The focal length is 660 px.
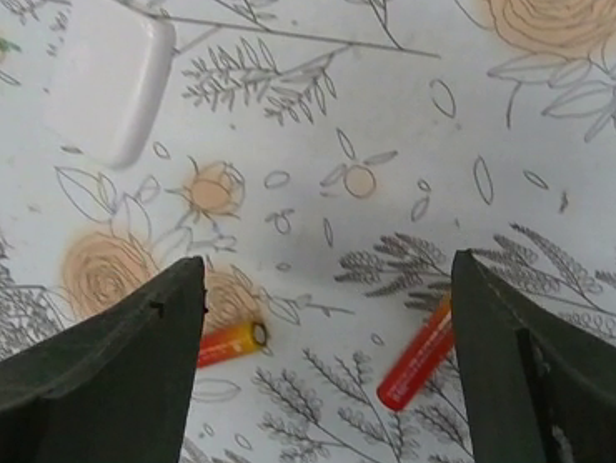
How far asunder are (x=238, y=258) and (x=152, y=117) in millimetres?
52

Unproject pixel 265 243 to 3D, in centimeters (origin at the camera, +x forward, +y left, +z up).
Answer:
(20.4, 1.3, -0.4)

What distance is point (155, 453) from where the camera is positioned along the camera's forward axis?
11.2 cm

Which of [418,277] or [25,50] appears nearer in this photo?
[418,277]

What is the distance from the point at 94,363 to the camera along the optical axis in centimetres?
8.8

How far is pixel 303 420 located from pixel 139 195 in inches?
3.56

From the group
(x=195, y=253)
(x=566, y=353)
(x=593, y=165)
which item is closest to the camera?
(x=566, y=353)

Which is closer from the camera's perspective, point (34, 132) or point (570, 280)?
point (570, 280)

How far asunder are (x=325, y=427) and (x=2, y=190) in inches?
5.45

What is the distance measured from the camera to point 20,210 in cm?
23.3

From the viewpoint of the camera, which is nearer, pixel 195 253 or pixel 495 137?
pixel 495 137

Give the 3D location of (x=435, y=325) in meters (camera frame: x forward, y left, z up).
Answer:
(0.185, -0.036, -0.026)

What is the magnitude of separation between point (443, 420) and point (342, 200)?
0.241 ft

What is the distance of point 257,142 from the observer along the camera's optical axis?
19.5cm

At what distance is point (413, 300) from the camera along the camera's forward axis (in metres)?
0.192

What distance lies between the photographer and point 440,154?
0.177 m

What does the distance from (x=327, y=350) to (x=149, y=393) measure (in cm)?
10.6

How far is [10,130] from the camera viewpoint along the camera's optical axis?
0.737 ft

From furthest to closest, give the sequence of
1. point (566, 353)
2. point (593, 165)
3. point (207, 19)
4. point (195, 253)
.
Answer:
point (195, 253), point (207, 19), point (593, 165), point (566, 353)

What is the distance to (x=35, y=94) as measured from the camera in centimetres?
21.6

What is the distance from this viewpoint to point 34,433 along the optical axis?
0.068 meters

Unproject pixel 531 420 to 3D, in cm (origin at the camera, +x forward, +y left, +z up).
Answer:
(8.9, -3.0, -2.6)

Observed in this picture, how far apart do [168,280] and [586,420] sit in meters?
0.082
